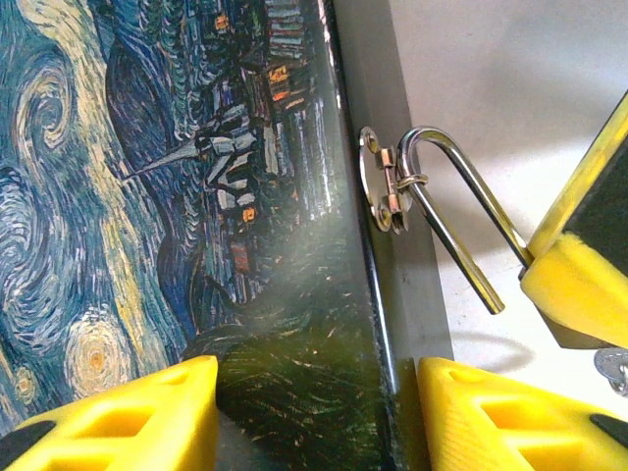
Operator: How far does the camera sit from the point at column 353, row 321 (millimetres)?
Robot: Looks like 78 millimetres.
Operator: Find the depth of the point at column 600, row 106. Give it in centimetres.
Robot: Its depth is about 12.7 centimetres.
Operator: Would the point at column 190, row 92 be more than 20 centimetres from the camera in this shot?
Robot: No
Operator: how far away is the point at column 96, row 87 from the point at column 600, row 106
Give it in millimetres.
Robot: About 162 millimetres apart.
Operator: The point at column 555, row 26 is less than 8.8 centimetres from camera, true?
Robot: No
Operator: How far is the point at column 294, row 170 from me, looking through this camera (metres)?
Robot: Depth: 0.085 metres.
